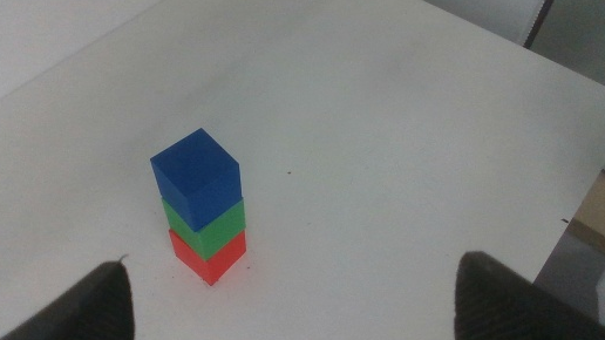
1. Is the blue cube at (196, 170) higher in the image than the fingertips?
yes
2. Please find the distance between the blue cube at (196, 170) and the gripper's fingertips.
~307mm
